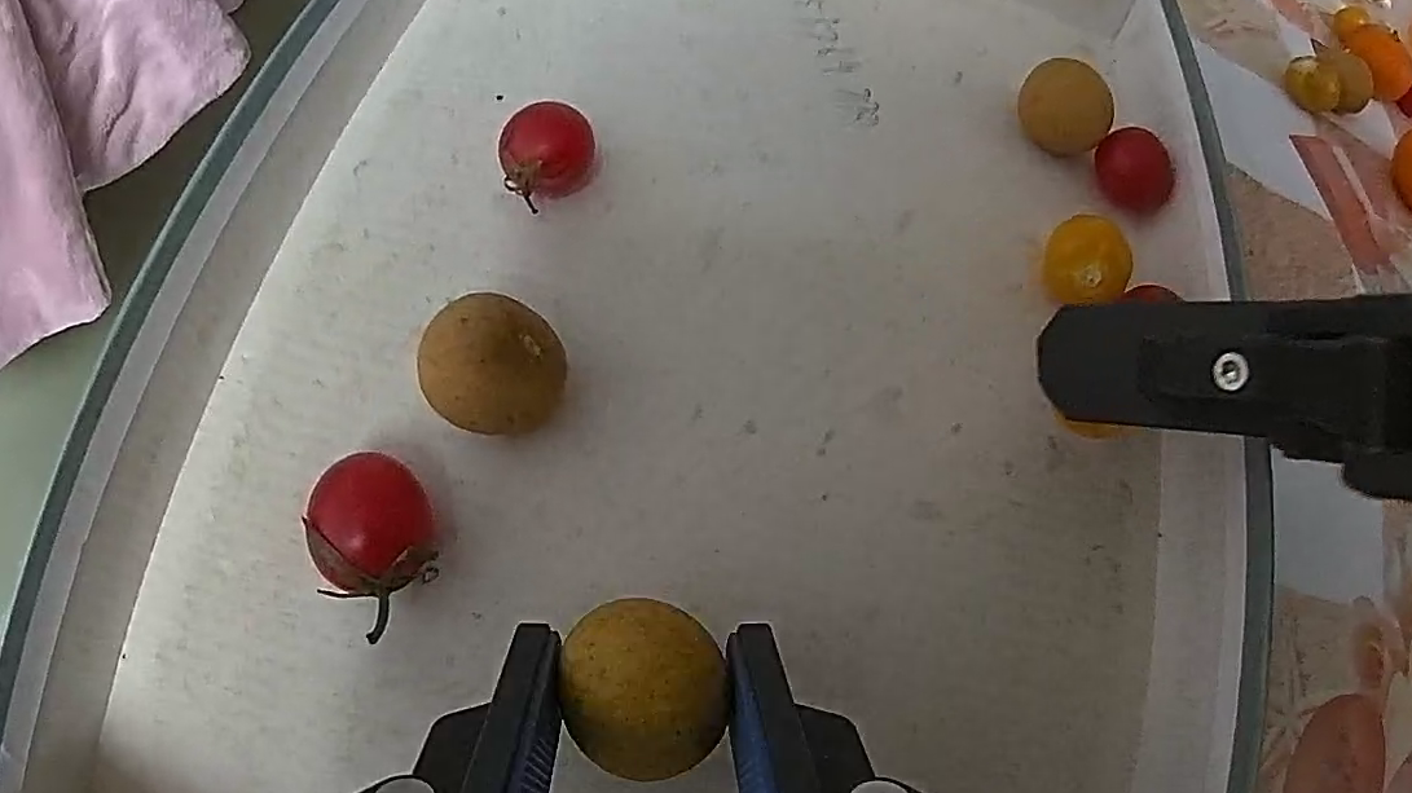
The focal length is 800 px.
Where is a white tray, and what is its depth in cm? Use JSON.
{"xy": [805, 426], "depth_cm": 15.0}
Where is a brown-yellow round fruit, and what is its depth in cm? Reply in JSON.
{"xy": [639, 670], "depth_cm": 10.8}
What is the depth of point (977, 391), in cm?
15.5
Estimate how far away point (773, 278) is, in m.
0.161
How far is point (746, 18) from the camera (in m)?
0.189
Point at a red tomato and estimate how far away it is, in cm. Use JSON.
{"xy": [366, 507], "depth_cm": 12.3}
